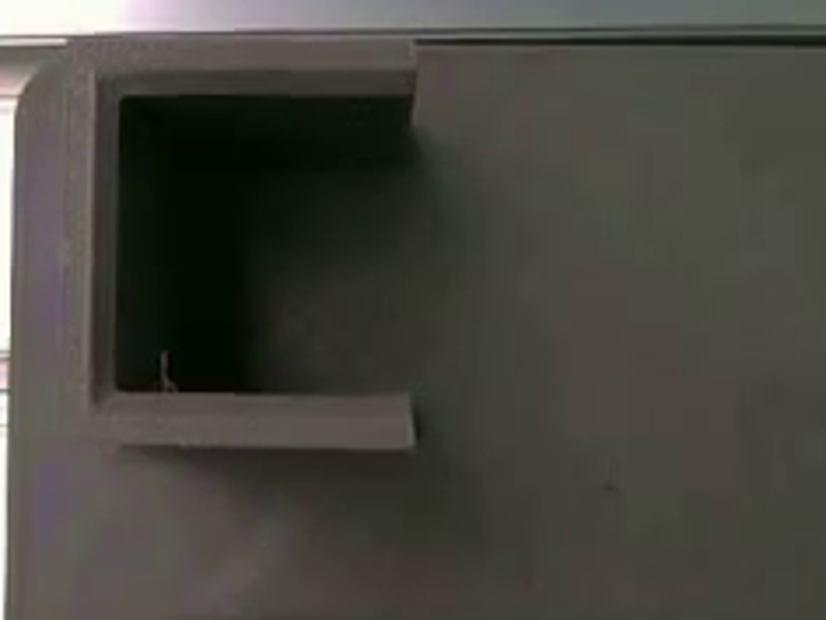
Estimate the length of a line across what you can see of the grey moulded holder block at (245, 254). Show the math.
Real span ≈ 3.9 cm
Edge pixels: (245, 43), (245, 446)
Span in pixels = 446 − 43 = 403 px
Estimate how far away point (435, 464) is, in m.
0.167
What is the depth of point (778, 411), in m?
0.165
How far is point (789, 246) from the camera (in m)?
0.166
